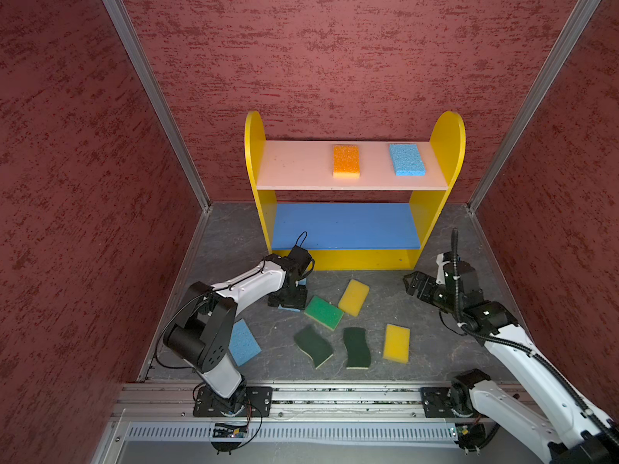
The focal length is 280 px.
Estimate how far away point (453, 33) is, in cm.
76.2
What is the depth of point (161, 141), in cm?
95.5
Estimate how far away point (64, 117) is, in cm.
60.0
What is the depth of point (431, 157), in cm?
79.6
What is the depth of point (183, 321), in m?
0.475
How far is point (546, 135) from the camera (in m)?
0.863
